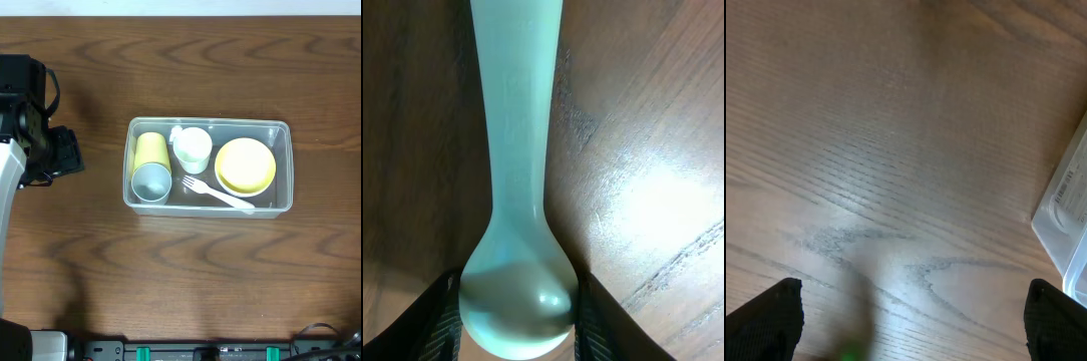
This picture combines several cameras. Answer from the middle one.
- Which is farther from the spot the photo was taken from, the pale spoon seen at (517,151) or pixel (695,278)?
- My answer is pixel (695,278).
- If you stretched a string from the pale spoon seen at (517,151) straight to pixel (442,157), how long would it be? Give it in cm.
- Straight line: 2 cm.
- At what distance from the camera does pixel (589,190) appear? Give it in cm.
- 8 cm, roughly.
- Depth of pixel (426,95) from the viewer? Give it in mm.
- That's 70 mm.
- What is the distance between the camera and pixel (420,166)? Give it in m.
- I'd say 0.08 m.
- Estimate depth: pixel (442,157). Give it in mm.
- Somewhere near 77 mm.
